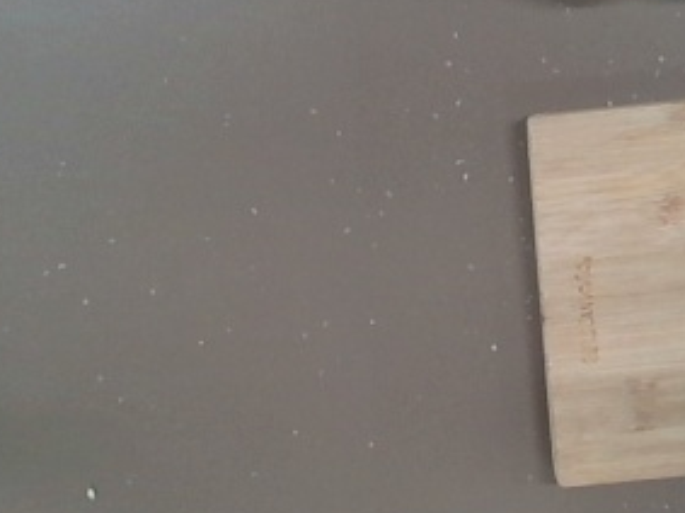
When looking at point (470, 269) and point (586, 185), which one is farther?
point (470, 269)

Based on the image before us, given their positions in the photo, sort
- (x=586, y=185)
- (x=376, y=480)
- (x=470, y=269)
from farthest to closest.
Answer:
1. (x=376, y=480)
2. (x=470, y=269)
3. (x=586, y=185)

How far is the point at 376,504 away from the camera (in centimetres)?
62.3

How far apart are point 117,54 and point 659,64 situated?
0.323 m

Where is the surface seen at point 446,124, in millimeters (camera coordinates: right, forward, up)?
(63, 562, 80)

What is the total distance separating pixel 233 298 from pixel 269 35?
0.165 m

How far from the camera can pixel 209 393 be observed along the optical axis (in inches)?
24.24

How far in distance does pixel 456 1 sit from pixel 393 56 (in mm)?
49

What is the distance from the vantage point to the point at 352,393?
23.88 inches

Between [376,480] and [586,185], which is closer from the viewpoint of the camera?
[586,185]

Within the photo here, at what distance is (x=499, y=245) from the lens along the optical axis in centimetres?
57.5

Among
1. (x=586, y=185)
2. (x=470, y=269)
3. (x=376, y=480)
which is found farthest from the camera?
(x=376, y=480)

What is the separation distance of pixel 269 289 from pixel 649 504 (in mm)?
287

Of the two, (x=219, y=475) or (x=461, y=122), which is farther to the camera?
(x=219, y=475)

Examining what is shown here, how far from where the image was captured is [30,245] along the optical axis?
603 millimetres

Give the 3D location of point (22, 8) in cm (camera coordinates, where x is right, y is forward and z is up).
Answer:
(-18.7, 57.0, 14.7)

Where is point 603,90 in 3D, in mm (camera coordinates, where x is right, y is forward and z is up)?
(157, 548, 99)

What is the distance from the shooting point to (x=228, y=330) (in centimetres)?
60.5

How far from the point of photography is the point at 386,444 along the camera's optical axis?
0.613 metres

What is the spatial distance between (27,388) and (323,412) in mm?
191

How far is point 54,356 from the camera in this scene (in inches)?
24.38

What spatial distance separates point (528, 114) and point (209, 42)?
0.195m

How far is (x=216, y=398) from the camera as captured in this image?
0.616 metres
